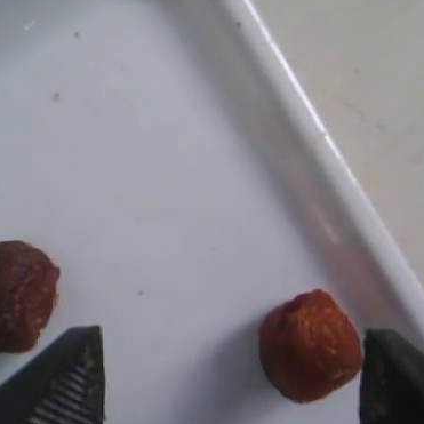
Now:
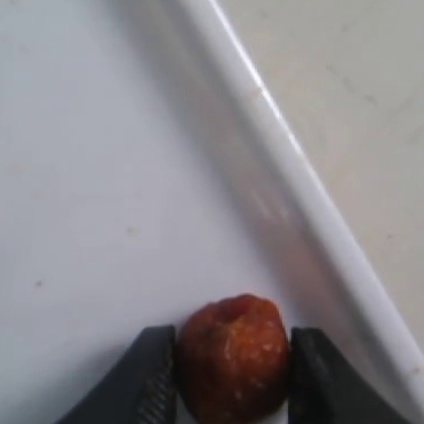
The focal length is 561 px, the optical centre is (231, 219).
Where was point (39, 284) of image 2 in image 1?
[141, 291]
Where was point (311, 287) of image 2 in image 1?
[364, 289]
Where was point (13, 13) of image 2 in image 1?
[121, 75]
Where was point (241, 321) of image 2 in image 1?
[313, 315]
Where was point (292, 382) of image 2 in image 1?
on the gripper
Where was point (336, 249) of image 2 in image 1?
[384, 257]
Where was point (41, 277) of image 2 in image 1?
[143, 285]
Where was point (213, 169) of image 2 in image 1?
[281, 194]
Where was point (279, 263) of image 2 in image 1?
[337, 270]
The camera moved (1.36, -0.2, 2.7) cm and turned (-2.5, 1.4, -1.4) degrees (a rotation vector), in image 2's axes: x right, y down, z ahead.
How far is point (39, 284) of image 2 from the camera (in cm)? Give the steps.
Same point in image 1: (141, 291)
Lens distortion: small
With the camera's turn undone = (141, 291) rotated by (2.5, -1.4, 1.4) degrees = (126, 264)
Shift in x = 126 − 39 = 87 px
Pixels from centre = 126 − 231 = -105 px
Depth = (focal length × move right − pixels from centre × move ahead) ÷ shift = (561 × 1.36 − (-105) × 2.7) ÷ 87 = (762.96 − (-283.5)) ÷ 87 = 1046.46 ÷ 87 = 12.0 cm
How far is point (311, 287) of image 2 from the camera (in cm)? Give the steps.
Same point in image 1: (364, 289)
Lens distortion: small
With the camera's turn undone = (364, 289) rotated by (2.5, -1.4, 1.4) degrees = (348, 267)
Shift in x = 348 − 311 = 37 px
Pixels from centre = 348 − 231 = 117 px
Depth = (focal length × move right − pixels from centre × move ahead) ÷ shift = (561 × 1.36 − 117 × 2.7) ÷ 37 = (762.96 − 315.9) ÷ 37 = 447.06 ÷ 37 = 12.1 cm
